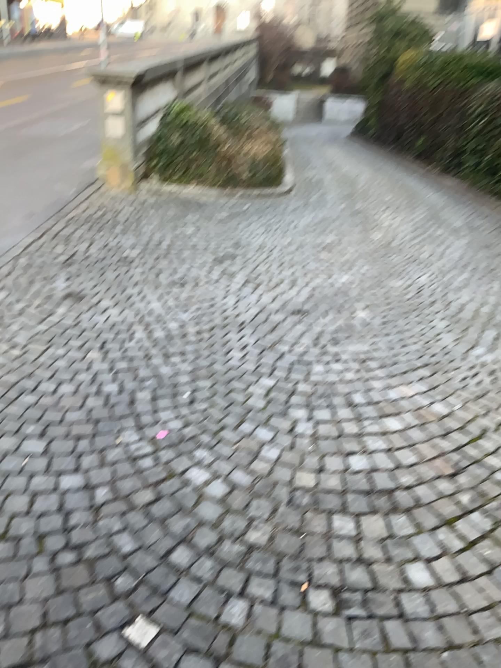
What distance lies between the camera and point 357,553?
1808mm

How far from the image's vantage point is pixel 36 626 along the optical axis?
1537mm

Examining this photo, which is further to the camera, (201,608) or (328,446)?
(328,446)

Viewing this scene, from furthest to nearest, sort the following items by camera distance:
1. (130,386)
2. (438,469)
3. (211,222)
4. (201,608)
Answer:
(211,222)
(130,386)
(438,469)
(201,608)

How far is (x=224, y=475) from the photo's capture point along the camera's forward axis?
210 cm

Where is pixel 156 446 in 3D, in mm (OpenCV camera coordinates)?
(-371, 478, 2219)

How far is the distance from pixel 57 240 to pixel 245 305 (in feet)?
5.21

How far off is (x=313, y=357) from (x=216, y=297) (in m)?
0.85

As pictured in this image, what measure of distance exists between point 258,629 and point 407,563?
54 centimetres

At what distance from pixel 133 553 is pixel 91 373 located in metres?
1.06

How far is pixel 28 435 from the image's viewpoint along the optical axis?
2.24m

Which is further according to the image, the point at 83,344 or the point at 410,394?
the point at 83,344

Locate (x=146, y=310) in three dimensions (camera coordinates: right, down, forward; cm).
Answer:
(-60, -9, 320)

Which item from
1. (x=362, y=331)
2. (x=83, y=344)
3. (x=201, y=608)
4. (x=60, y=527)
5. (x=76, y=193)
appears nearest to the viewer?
(x=201, y=608)

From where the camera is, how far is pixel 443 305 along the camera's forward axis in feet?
11.7

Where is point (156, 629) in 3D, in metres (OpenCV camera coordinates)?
(-0.26, 0.83, 1.53)

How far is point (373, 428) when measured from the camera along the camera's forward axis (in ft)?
7.76

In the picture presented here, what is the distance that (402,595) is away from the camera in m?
1.67

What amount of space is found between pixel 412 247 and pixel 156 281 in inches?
86.8

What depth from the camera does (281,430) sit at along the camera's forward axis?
2.34 m

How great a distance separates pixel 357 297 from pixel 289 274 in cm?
53

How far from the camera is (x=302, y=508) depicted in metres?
1.97

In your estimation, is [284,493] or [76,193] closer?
[284,493]
